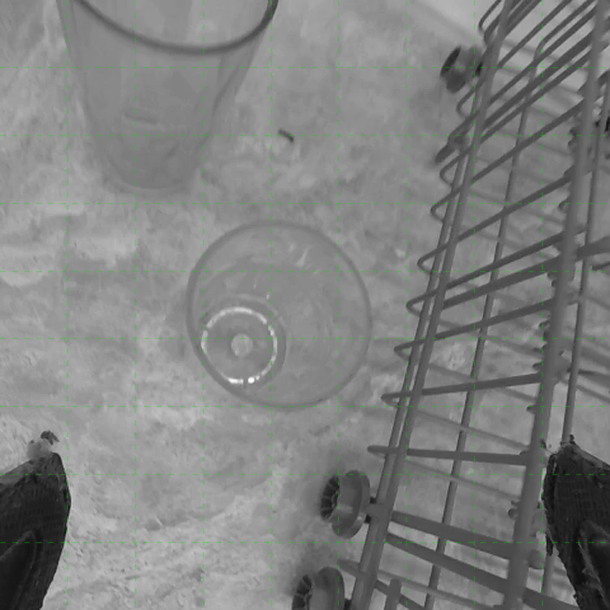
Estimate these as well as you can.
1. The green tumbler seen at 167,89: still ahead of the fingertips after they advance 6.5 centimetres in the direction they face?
yes
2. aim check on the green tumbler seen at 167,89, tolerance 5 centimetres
no
